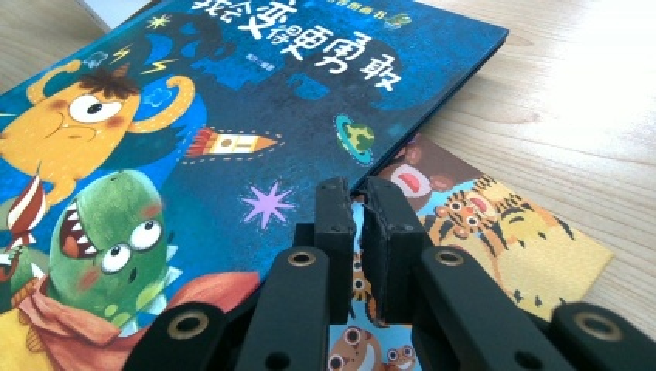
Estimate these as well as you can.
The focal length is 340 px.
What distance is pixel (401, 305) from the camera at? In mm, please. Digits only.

75

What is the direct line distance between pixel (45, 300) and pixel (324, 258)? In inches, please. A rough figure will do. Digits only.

5

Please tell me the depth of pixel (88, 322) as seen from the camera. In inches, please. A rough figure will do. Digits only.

5

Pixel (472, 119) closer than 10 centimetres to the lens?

No.

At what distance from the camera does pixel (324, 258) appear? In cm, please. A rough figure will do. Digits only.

7

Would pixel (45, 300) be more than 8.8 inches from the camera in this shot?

No.

